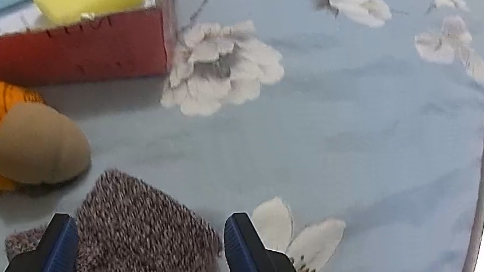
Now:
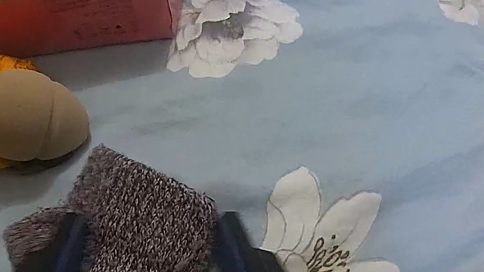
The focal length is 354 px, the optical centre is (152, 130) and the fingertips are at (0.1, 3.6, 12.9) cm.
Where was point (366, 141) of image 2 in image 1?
[336, 174]
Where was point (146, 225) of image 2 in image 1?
[157, 243]
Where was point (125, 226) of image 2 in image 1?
[139, 242]
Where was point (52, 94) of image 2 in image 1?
[61, 128]
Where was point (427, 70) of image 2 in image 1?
[398, 110]
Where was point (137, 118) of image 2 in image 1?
[134, 149]
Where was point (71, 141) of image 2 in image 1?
[75, 168]
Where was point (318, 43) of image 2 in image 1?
[297, 85]
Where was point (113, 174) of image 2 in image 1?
[133, 195]
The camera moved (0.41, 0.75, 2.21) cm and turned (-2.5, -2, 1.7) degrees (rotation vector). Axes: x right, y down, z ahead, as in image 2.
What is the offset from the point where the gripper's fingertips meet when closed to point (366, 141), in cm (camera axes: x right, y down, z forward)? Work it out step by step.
Match in image 1: (336, 174)
Lens distortion: too large to triangulate
Depth ≈ 13.4 cm
Right of the camera ≈ 9.3 cm
Down from the camera ≈ 0.4 cm
From the fingertips = (right, down, depth) - fingertips = (9.3, 0.4, 13.4) - (0.1, 3.6, 12.9) = (9.2, -3.2, 0.5) cm
Would closing now pinch that exact spot? no
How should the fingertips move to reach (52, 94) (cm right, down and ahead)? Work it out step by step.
Match in image 1: (61, 128)
Lens distortion: small
Corrected for the turn = (61, 128) rotated by (2.5, 2, -1.7) degrees = (74, 115)
Parallax in x = 74 - 52 = 22 px
Pixels from centre = 74 - 152 = -78 px
Depth = (focal length * move right - pixels from centre * move ahead) / parallax = (354 * 0.41 - (-78) * 2.21) / 22 = (145.14 - (-172.38)) / 22 = 317.52 / 22 = 14.4 cm
Right of the camera = (x - centre x) * depth / focal length = (52 - 152) * 14.4 / 354 = -4.1 cm
Down from the camera = (y - centre y) * depth / focal length = (94 - 130) * 14.4 / 354 = -1.5 cm
From the fingertips = (right, down, depth) - fingertips = (-4.1, -1.5, 14.4) - (0.1, 3.6, 12.9) = (-4.2, -5.1, 1.5) cm
Would closing now pinch that exact spot? no
